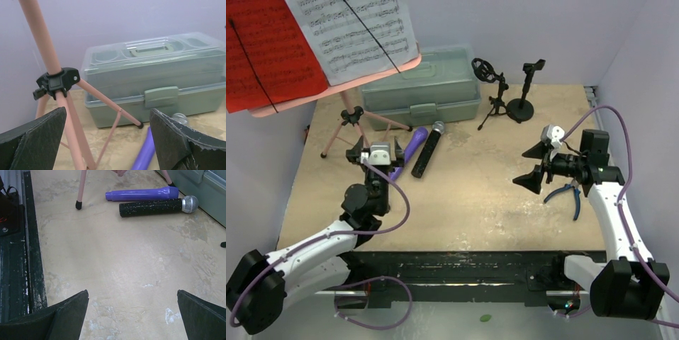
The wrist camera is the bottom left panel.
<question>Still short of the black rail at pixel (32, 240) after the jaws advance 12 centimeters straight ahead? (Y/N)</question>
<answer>Y.</answer>
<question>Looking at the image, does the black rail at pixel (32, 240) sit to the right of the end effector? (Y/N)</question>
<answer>N.</answer>
